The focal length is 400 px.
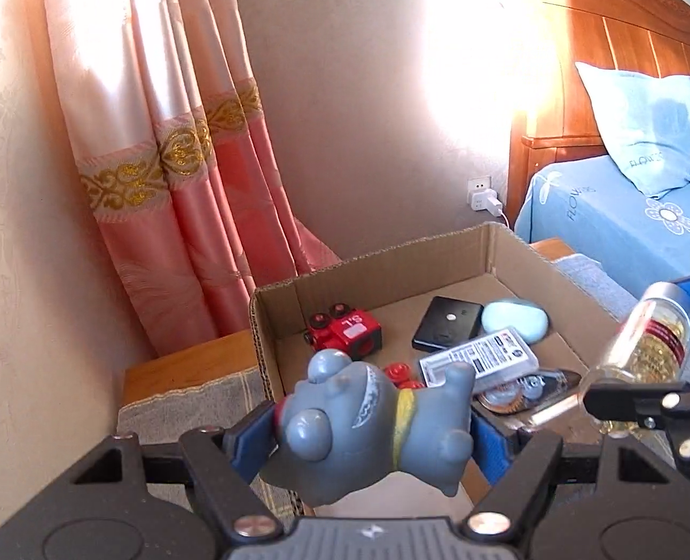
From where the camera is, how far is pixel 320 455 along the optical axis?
0.111 m

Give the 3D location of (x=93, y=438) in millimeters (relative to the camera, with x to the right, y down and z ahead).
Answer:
(-232, 136, 288)

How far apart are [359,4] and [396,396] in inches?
39.14

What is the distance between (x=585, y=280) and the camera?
39.8 centimetres

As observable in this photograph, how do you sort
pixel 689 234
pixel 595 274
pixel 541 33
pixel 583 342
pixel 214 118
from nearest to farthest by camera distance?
pixel 583 342, pixel 595 274, pixel 214 118, pixel 689 234, pixel 541 33

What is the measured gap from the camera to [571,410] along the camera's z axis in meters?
0.211

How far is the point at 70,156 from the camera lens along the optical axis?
1.172 feet

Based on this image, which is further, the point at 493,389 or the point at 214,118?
the point at 214,118

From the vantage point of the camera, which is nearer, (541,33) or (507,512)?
(507,512)

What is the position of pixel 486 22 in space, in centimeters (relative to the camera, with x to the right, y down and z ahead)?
(37.6, -73.5, 89.3)

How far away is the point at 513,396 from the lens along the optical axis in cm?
25.8

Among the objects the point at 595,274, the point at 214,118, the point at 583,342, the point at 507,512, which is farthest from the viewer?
the point at 214,118

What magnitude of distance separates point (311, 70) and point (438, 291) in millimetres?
723

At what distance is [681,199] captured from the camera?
2.474 ft

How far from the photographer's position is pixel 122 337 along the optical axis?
0.422m

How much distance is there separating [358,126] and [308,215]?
272 millimetres

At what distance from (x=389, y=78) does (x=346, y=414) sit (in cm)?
100.1

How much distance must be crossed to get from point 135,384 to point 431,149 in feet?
3.181

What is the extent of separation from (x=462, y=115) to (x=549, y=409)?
101.7 centimetres

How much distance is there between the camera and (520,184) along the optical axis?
1.021 m

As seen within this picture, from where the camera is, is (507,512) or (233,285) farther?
(233,285)

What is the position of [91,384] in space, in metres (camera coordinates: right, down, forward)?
(-0.249, 0.095, 0.321)

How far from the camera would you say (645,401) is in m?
0.113
